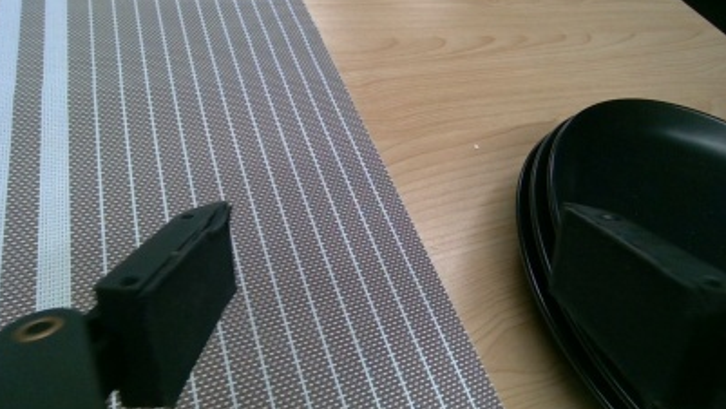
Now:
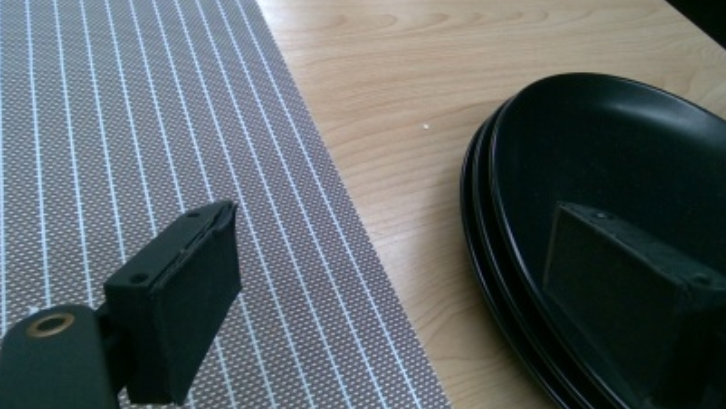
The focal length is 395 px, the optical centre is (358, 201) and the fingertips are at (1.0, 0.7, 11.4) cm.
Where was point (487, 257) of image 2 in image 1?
[546, 273]
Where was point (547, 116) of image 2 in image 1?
[600, 140]
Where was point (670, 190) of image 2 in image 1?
[723, 216]
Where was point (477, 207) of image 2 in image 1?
[535, 225]
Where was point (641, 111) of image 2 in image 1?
[692, 136]
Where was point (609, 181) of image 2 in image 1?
[660, 205]
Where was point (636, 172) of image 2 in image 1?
[687, 197]
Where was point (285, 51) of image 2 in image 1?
[342, 71]
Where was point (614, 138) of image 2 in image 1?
[665, 163]
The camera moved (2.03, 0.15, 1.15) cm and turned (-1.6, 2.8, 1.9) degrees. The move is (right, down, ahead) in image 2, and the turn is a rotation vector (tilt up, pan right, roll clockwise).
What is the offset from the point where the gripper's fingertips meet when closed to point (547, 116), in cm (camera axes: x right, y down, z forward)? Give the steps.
Match in image 1: (600, 140)
Lens distortion: small
Without the rotation = (600, 140) rotated by (1.6, -2.8, -1.9) degrees = (573, 123)
Parallax in x = 573 − 547 = 26 px
Pixels from centre = 573 − 358 = 215 px
Depth = (focal length × move right − pixels from centre × move ahead) / parallax = (395 × 2.03 − 215 × 1.15) / 26 = (801.85 − 247.25) / 26 = 554.6 / 26 = 21.3 cm
Right of the camera = (x − centre x) × depth / focal length = (547 − 358) × 21.3 / 395 = 10.2 cm
Down from the camera = (y − centre y) × depth / focal length = (116 − 201) × 21.3 / 395 = -4.6 cm
From the fingertips = (right, down, depth) − fingertips = (10.2, -4.6, 21.3) − (1.0, 0.7, 11.4) = (9.2, -5.3, 9.9) cm
If I closed now, would that point be between the fingertips? no
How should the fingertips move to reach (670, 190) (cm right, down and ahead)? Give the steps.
Match in image 1: (723, 216)
Lens distortion: small
Without the rotation = (723, 216) rotated by (1.6, -2.8, -1.9) degrees = (689, 193)
Parallax in x = 689 − 670 = 19 px
Pixels from centre = 689 − 358 = 331 px
Depth = (focal length × move right − pixels from centre × move ahead) / parallax = (395 × 2.03 − 331 × 1.15) / 19 = (801.85 − 380.65) / 19 = 421.2 / 19 = 22.2 cm
Right of the camera ≈ 17.8 cm
Down from the camera ≈ -0.6 cm
From the fingertips = (right, down, depth) − fingertips = (17.8, -0.6, 22.2) − (1.0, 0.7, 11.4) = (16.8, -1.3, 10.8) cm
If I closed now, would that point be between the fingertips? no
